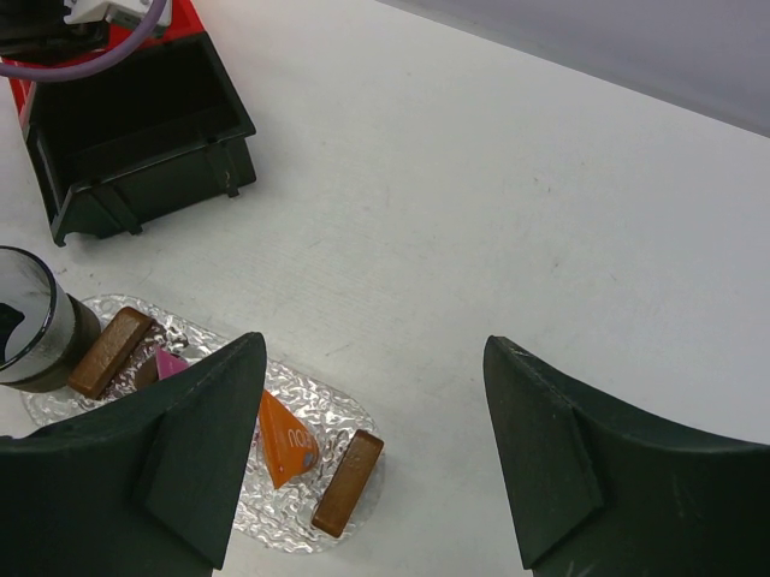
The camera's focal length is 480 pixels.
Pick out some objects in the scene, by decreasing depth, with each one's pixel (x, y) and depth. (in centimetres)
1. dark green plastic bin: [161, 131], 45.7 cm
2. brown wooden block: [90, 376], 28.7 cm
3. brown wooden block: [335, 510], 26.7 cm
4. orange cone: [291, 450], 23.0 cm

